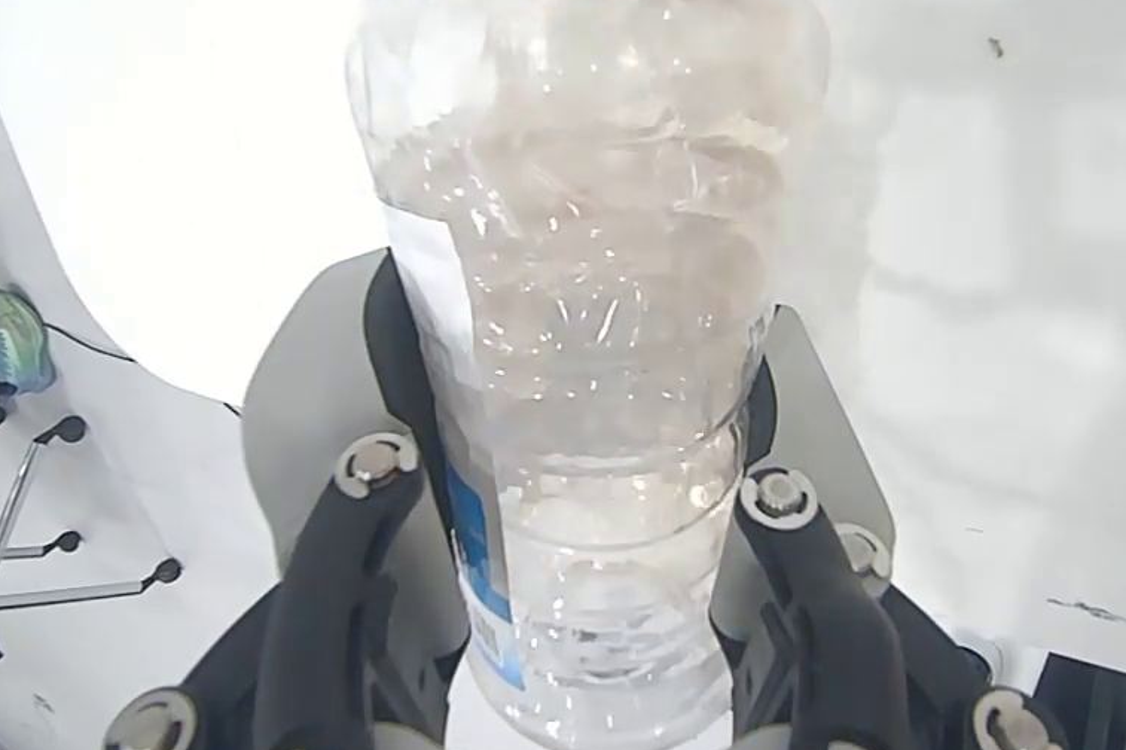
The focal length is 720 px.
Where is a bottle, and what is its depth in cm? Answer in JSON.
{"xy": [585, 73], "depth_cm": 7.8}
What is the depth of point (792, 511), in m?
0.090
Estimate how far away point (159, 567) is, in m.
1.806
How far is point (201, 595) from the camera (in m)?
1.847
